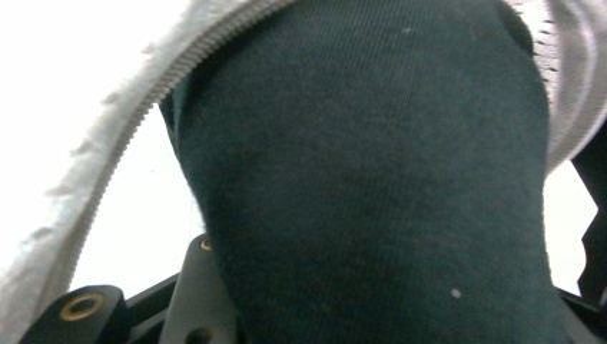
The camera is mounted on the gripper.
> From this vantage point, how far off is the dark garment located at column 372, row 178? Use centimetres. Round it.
~6 cm.
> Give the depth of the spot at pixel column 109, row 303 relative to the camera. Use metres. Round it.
~0.06 m.
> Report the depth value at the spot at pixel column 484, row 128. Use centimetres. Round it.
~6 cm.
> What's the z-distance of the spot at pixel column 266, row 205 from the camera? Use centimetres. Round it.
~6 cm.
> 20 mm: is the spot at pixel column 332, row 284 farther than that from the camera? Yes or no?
Yes.
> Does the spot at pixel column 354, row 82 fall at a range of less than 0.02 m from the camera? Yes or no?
No.
